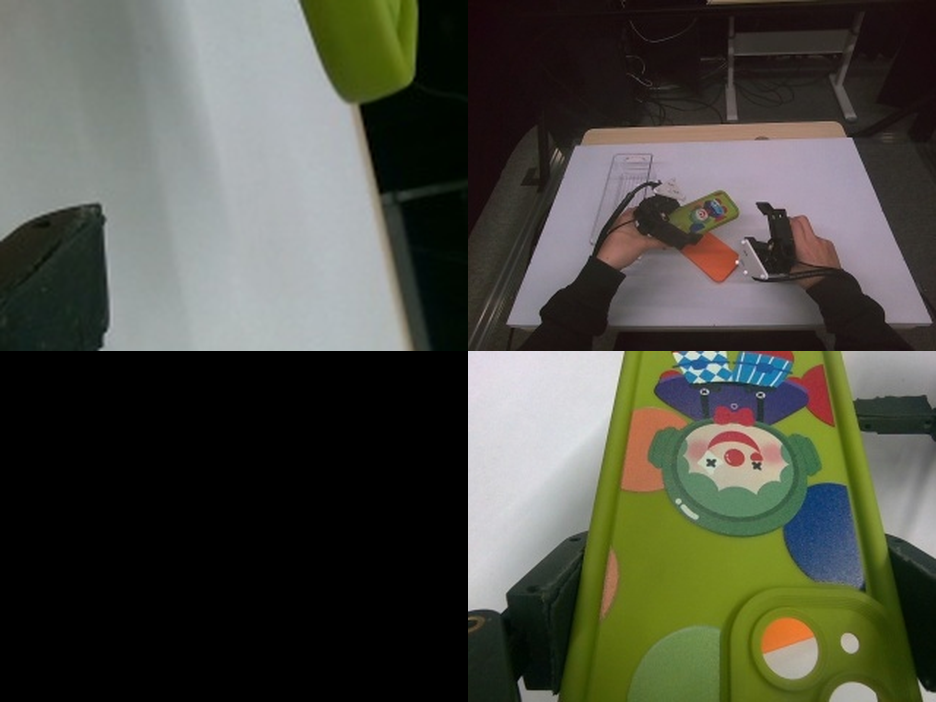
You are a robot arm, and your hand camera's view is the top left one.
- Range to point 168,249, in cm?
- Roughly 20.3 cm from the viewpoint.
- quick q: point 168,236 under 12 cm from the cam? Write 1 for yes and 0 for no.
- 0
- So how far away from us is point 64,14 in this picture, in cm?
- Somewhere near 18.1 cm.
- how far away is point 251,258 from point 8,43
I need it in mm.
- Somewhere around 136 mm.
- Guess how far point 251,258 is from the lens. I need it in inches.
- It's 10.0 in away.
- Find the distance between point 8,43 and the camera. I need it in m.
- Point 8,43 sits about 0.161 m away.
